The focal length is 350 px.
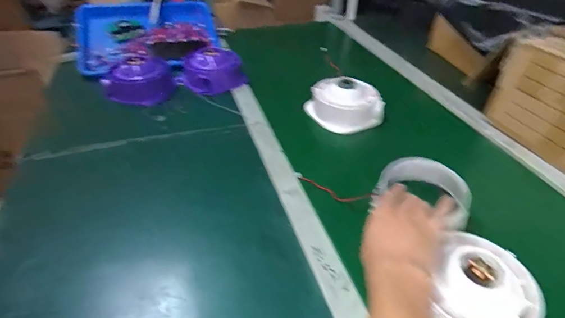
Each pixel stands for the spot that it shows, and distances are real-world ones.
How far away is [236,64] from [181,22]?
39.7 cm

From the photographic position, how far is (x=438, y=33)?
1.014m

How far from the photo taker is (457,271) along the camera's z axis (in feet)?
1.251

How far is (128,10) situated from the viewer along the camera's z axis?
41.82 inches

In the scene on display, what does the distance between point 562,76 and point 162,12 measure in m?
0.906

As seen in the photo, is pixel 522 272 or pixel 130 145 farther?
pixel 130 145

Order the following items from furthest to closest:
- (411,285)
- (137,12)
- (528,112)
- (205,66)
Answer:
(137,12) > (205,66) > (528,112) > (411,285)

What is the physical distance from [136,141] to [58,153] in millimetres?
138

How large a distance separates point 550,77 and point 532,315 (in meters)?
0.399

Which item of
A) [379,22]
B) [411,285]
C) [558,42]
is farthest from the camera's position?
[379,22]

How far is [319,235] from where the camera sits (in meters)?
0.493

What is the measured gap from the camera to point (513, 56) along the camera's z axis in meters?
0.614

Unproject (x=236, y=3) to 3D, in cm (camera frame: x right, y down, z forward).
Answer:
(-20.3, -68.8, 154.9)

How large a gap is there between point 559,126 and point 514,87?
0.098m

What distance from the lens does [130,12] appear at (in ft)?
3.527

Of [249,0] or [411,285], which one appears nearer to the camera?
[411,285]

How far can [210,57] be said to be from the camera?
2.611ft

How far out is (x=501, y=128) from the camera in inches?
26.17

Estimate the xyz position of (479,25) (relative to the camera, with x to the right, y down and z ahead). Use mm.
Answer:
(411, -278, 728)

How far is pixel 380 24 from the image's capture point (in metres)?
1.297

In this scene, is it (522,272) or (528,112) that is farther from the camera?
(528,112)

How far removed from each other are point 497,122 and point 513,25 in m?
0.207

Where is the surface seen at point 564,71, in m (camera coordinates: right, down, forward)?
(0.440, -0.136, 0.546)
